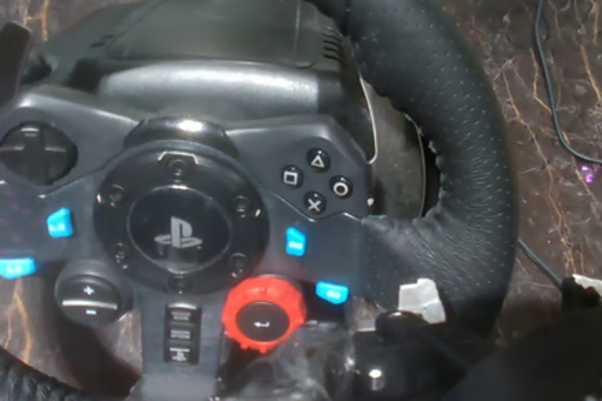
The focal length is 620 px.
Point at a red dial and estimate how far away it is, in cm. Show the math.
Pixel: (265, 309)
Edge pixels: (232, 338), (292, 285)
Size in pixels = sqrt((292 - 232)^2 + (338 - 285)^2) = 80 px
Actual size ≈ 3.6 cm
Depth = focal length * actual size / size in pixels = 620 * 3.6 / 80 = 27.9 cm
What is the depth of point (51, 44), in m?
0.34
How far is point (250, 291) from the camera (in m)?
0.27
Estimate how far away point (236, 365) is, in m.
0.30
